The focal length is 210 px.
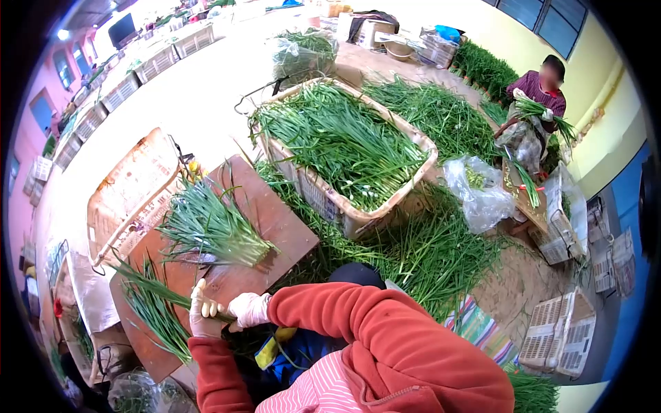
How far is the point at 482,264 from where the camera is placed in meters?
0.892

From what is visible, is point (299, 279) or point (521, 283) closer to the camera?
point (299, 279)

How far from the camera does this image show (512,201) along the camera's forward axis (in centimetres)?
75.1

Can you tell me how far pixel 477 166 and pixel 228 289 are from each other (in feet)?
4.569

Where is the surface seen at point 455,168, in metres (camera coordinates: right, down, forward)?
(0.674, -0.223, 1.008)

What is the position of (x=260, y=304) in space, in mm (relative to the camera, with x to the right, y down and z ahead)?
(-141, 183, 363)

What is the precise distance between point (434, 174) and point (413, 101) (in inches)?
22.80

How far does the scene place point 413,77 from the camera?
1.658 metres

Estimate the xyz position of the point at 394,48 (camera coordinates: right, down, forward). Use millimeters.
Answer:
(656, -1723, 1702)

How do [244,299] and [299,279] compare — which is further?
[299,279]

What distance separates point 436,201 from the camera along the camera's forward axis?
104.1 centimetres

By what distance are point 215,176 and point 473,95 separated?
2.560 meters

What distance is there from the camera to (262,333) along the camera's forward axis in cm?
55.9

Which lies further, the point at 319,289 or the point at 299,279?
the point at 299,279

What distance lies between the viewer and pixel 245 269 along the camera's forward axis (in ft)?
1.654

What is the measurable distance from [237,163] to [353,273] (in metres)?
0.509

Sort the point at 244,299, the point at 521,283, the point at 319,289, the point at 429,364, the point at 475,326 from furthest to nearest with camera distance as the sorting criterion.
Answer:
the point at 521,283
the point at 475,326
the point at 244,299
the point at 319,289
the point at 429,364

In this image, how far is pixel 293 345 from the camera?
0.547 metres

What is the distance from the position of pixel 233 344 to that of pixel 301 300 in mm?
546

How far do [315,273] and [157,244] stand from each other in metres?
0.605

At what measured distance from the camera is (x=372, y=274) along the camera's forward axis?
0.455 metres

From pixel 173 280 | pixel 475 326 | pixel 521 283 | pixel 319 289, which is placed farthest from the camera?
pixel 521 283

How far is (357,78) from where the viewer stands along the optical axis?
5.202ft
